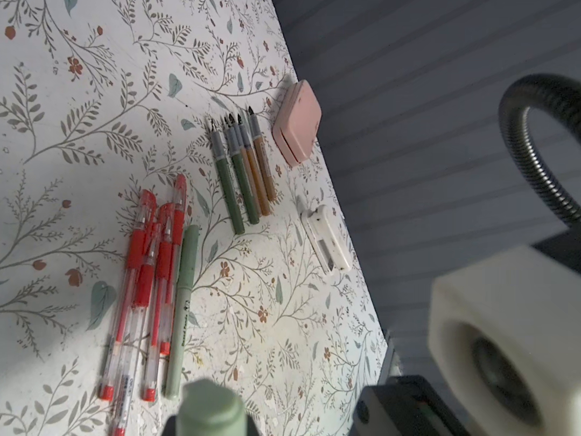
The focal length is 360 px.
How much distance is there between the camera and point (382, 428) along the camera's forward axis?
12.6 centimetres

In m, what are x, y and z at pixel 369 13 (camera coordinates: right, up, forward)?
(0.128, 0.334, 0.693)

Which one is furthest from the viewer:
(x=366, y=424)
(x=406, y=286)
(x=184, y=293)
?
(x=406, y=286)

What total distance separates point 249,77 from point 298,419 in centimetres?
41.6

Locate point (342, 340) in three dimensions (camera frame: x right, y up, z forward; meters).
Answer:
(0.072, -0.174, 0.578)

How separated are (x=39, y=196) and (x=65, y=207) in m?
0.019

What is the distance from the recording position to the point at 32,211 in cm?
19.4

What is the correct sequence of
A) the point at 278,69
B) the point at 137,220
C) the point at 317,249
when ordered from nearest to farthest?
the point at 137,220
the point at 317,249
the point at 278,69

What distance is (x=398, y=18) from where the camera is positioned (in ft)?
2.237

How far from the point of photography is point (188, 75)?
383 mm

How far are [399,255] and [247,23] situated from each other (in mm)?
493

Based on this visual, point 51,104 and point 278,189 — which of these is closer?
point 51,104

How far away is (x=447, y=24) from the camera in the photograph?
2.181ft

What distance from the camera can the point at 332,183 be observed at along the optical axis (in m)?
0.784

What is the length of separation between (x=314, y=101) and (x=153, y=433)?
0.533 metres

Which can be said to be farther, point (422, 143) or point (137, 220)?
point (422, 143)

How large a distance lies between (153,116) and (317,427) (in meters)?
0.383

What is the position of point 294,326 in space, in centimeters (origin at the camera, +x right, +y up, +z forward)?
(0.2, -12.6, 45.8)

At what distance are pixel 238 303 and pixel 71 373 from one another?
190 millimetres

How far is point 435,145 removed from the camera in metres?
0.714

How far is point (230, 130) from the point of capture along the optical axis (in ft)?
1.374

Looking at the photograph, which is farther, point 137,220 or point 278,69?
point 278,69

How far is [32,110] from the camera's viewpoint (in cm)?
20.9
